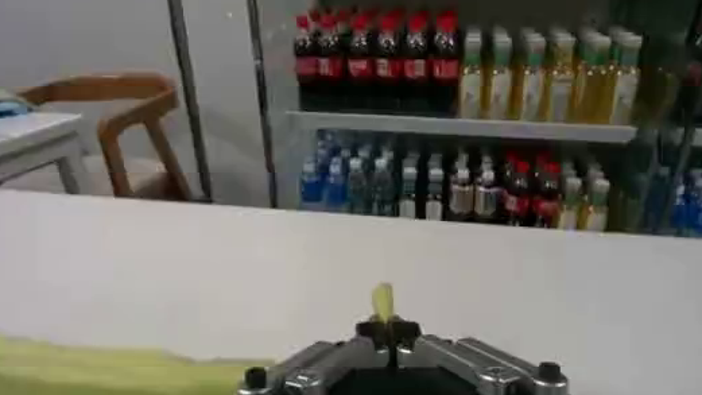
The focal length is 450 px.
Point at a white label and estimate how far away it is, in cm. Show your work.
Pixel: (628, 78)
Endpoints: (618, 124), (628, 73)
Size in the image = sqrt((628 - 618)^2 + (124 - 73)^2) = 52 px
Physical size: about 11.9 cm
Depth = focal length * physical size / size in the image = 450 * 11.9 / 52 = 103.0 cm
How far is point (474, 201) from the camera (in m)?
1.238
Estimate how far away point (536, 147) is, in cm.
129.6
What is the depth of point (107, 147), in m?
1.210
